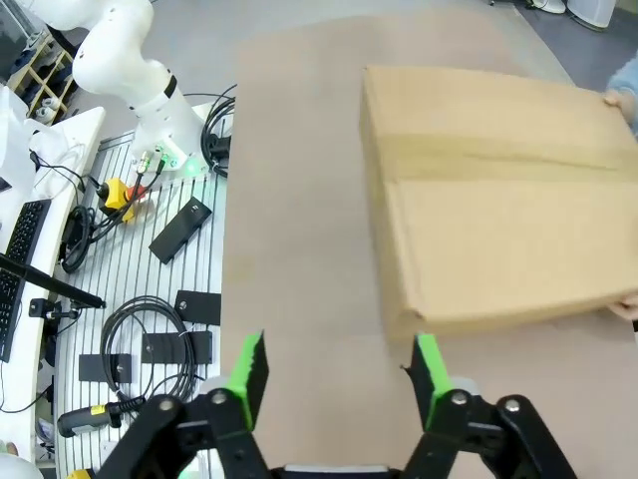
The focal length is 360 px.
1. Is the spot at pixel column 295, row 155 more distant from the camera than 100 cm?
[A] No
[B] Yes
[A] No
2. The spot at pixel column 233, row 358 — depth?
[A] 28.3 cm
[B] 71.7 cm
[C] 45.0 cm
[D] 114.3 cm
[C] 45.0 cm
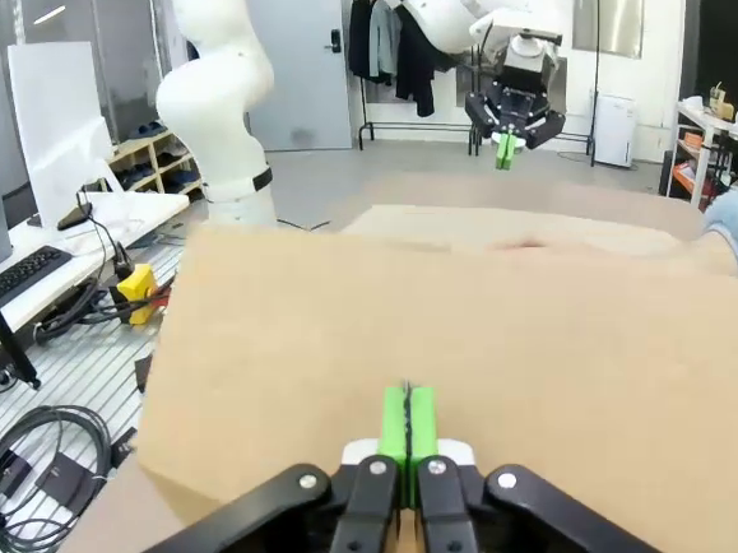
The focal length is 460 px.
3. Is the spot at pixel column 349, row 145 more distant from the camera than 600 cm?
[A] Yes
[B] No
[B] No
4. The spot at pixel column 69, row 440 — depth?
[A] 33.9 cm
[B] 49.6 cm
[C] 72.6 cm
[B] 49.6 cm
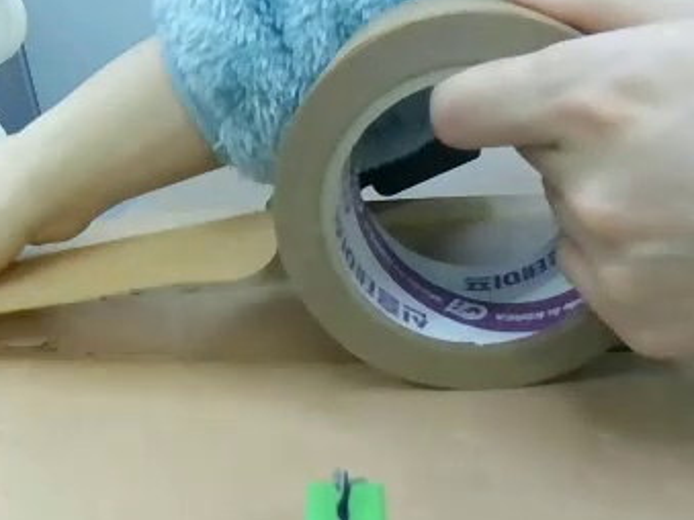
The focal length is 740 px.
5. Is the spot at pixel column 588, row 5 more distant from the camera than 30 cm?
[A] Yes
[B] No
[B] No
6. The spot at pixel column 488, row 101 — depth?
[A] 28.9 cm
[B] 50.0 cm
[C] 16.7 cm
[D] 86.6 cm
[C] 16.7 cm
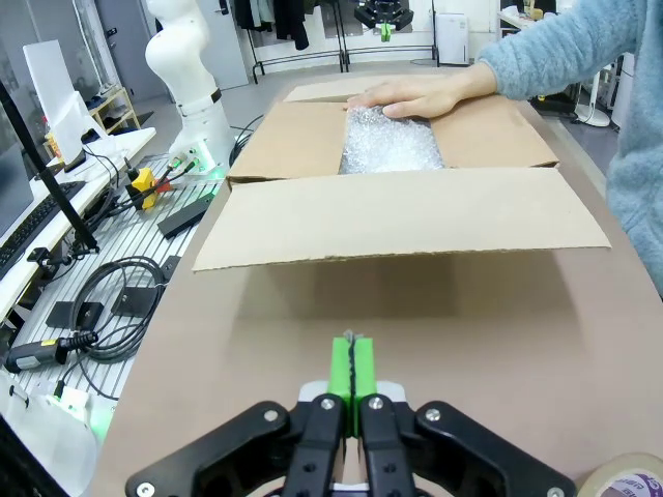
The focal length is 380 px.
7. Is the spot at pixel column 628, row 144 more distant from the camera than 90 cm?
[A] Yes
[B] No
[B] No
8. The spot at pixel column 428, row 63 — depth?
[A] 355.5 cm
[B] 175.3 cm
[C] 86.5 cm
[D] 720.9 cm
[A] 355.5 cm
